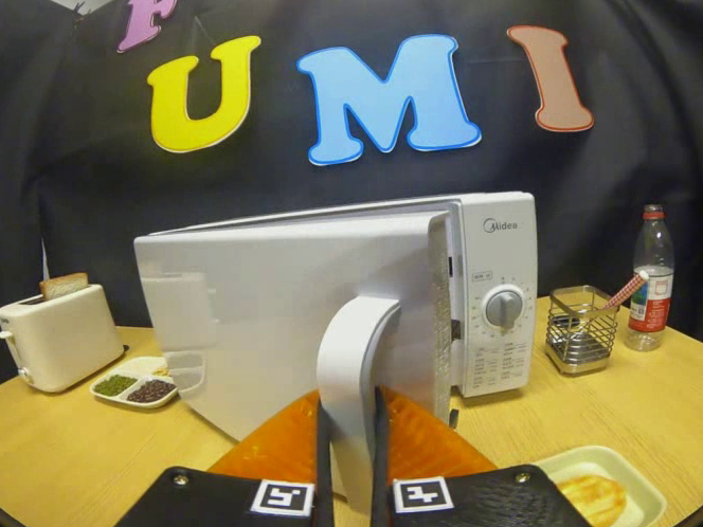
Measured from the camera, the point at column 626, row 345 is 0.364 m away.
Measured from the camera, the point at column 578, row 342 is 0.345 m away.
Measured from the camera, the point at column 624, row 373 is 0.307 m away.
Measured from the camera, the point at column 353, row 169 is 0.634 m away.
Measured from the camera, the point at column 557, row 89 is 0.539 m away.
